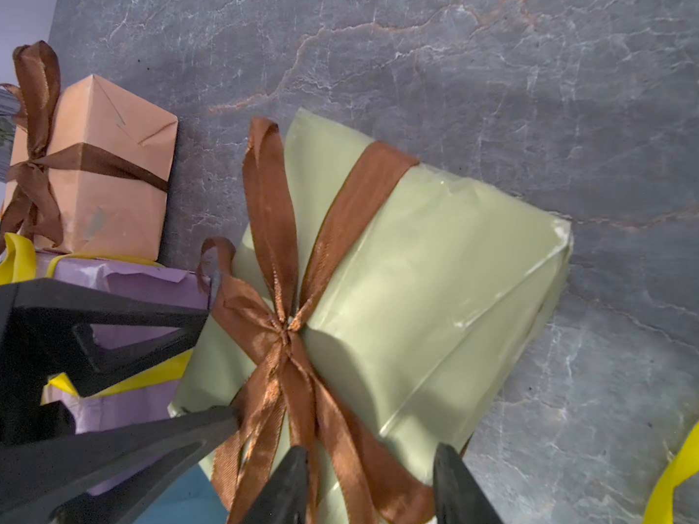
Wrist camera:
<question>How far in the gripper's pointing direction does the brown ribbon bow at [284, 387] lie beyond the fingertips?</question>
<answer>That'd be 3.2 centimetres.</answer>
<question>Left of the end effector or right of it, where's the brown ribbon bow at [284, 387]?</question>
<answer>I'd say left.</answer>
